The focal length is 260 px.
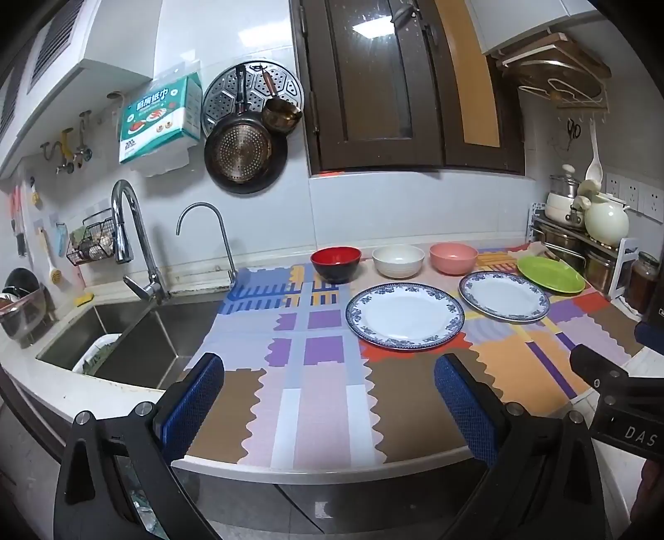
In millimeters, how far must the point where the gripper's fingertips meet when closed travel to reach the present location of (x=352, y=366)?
239

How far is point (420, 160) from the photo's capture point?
570mm

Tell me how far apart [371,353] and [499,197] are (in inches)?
25.30

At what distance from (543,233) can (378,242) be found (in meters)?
0.535

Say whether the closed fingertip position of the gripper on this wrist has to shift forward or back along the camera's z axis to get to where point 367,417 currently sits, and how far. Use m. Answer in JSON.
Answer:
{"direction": "forward", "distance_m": 0.137}

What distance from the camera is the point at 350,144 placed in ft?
1.998

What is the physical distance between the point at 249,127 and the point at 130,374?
0.682 meters

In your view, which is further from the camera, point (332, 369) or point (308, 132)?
point (308, 132)

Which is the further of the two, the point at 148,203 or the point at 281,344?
the point at 148,203

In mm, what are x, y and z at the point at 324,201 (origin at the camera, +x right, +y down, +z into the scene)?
(-13, -211, 641)

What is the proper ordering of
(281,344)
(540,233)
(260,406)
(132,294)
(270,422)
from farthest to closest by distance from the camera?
(132,294), (540,233), (281,344), (260,406), (270,422)

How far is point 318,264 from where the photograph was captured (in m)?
0.554

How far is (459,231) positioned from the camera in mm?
679

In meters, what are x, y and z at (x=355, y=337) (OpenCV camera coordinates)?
(0.042, 0.090, 0.410)

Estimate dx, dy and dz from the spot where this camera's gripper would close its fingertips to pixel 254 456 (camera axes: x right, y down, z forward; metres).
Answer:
(-0.083, 0.157, 0.096)

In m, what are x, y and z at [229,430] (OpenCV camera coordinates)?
(-0.122, 0.181, 0.257)

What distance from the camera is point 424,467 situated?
204 millimetres

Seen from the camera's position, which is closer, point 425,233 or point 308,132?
point 308,132

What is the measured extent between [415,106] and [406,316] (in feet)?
1.689

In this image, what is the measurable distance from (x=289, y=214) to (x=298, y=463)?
0.577m

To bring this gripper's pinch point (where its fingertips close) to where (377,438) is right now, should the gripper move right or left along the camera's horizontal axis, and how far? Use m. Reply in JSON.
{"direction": "right", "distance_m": 0.053}

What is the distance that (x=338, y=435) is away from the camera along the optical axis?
0.249 meters

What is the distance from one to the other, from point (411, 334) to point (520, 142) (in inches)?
31.63

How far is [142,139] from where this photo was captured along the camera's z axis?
1.401 ft

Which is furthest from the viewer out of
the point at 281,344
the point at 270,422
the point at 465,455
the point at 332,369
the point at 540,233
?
the point at 540,233

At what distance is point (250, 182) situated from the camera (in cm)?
58.4

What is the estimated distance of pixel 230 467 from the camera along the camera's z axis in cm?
21.0
